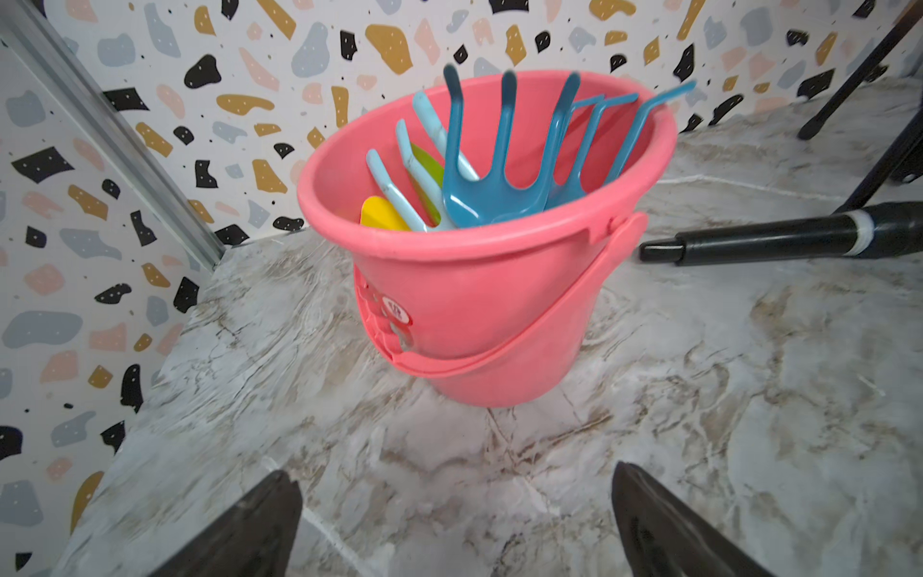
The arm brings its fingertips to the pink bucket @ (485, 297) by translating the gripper 0.5 inches right, 0.9 inches up and 2.8 inches forward.
